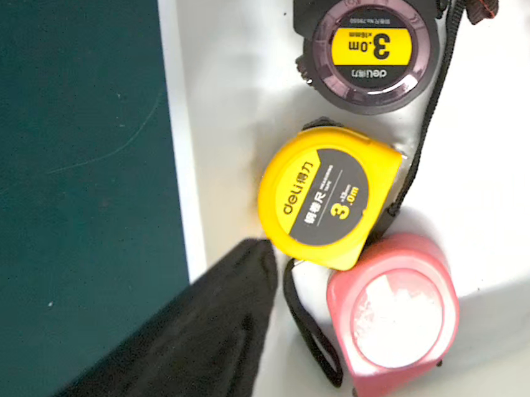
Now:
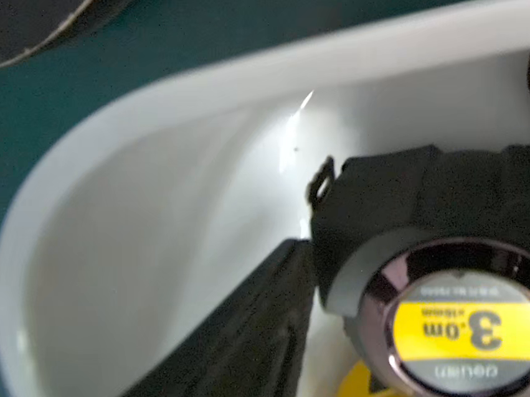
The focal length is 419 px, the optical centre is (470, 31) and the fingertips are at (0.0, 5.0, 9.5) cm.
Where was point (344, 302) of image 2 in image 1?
[307, 33]
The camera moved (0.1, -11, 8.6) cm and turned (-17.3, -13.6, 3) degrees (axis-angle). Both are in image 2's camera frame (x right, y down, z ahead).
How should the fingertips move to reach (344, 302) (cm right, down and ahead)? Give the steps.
In image 1: (307, 33)
Lens distortion: small
Corrected for the turn = (307, 33) rotated by (17.3, 13.6, -3) degrees = (407, -88)
Shift in y = -88 - 302 = -390 px
Pixels from centre = -88 - 31 = -119 px
Depth = (focal length · move down - pixels from centre · move ahead) / shift = (419 · (-11) - (-119) · 8.6) / (-390) = (-4609 - (-1023.4)) / (-390) = -3585.6 / (-390) = 9.2 cm
Right of the camera ≈ -2.8 cm
Down from the camera ≈ 5.6 cm
Offset = (right, down, depth) - fingertips = (-2.8, 5.6, 9.2) - (0.0, 5.0, 9.5) = (-2.8, 0.6, -0.3) cm
Between the fingers? maybe
